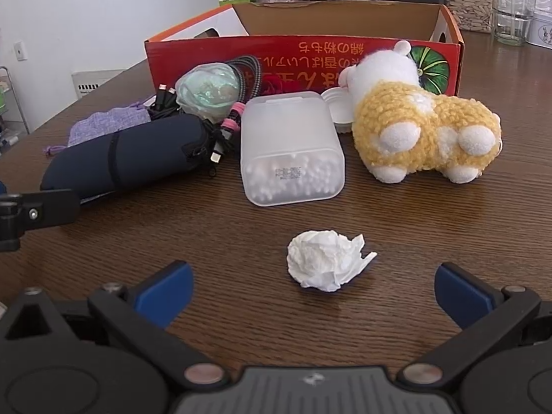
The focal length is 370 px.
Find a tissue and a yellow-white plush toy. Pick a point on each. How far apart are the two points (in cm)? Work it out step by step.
Tissue: at (321, 258), depth ≈ 17.7 cm
Yellow-white plush toy: at (407, 130), depth ≈ 21.9 cm
Difference across the image ≈ 8.6 cm
Depth difference = 21.9 − 17.7 = 4.2 cm
Total distance = √(difference across the image² + depth difference²) = √(8.6² + 4.2²) = 9.6 cm
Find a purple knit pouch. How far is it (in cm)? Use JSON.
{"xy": [102, 123], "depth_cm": 33.3}
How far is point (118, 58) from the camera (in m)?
1.050
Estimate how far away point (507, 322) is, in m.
0.070
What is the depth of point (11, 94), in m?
1.313
